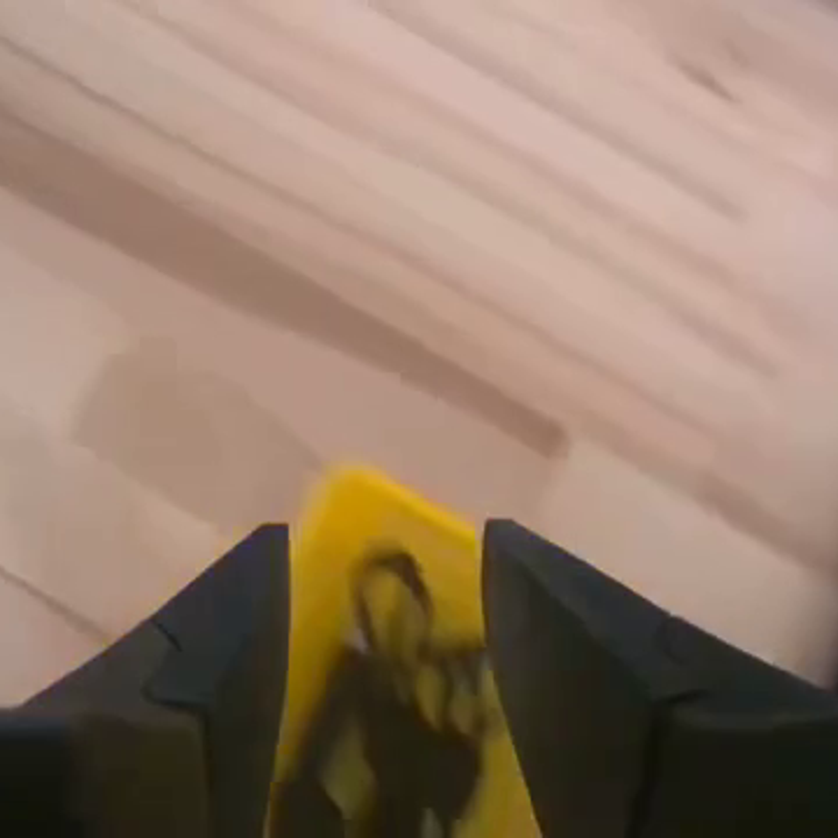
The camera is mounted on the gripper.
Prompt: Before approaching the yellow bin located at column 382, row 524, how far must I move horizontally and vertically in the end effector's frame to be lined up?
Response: right by 0.007m, then down by 0.042m

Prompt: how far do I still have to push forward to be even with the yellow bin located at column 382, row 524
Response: 0.087m

